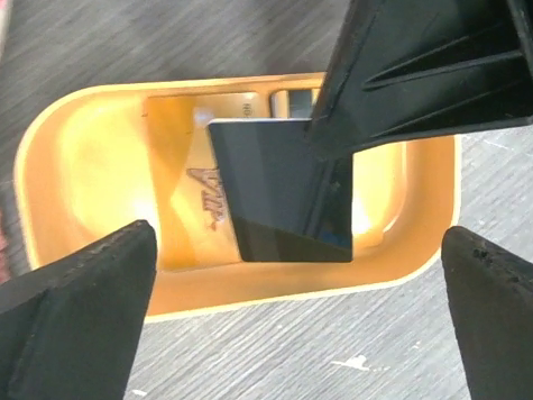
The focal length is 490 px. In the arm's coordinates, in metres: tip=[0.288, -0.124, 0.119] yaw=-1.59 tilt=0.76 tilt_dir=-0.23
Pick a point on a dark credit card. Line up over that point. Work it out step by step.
Dark credit card: at (278, 192)
Where the gripper would land: (273, 200)
Gap right in the image ≈ 0.002 m
Gap up in the image ≈ 0.003 m
Image right, in the arm's axes = (cos(yaw), sin(yaw)) = (cos(-1.59), sin(-1.59)) = (-0.019, -1.000)
Image up, in the arm's axes = (-sin(yaw), cos(yaw)) = (1.000, -0.019)
Move = gap right * image right + gap up * image up = 0.002 * (-0.019, -1.000) + 0.003 * (1.000, -0.019) = (0.003, -0.002) m
Goal = tip + move = (0.288, -0.124) + (0.003, -0.002) = (0.291, -0.126) m
Length of the move = sqrt(0.003^2 + (-0.002)^2) = 0.004 m
Already lined up (within 0.02 m)? 0.004 < 0.02, so yes
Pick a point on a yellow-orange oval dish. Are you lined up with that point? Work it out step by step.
Yellow-orange oval dish: at (53, 158)
Where the gripper would land: (273, 200)
Gap right in the image ≈ -0.093 m
Gap up in the image ≈ 0.014 m
Image right, in the arm's axes = (cos(yaw), sin(yaw)) = (cos(-1.59), sin(-1.59)) = (-0.019, -1.000)
Image up, in the arm's axes = (-sin(yaw), cos(yaw)) = (1.000, -0.019)
Move = gap right * image right + gap up * image up = -0.093 * (-0.019, -1.000) + 0.014 * (1.000, -0.019) = (0.016, 0.093) m
Goal = tip + move = (0.288, -0.124) + (0.016, 0.093) = (0.304, -0.031) m
Length of the move = sqrt(0.016^2 + 0.093^2) = 0.094 m
Lined up (within 0.02 m)? 0.094 >= 0.02, so no
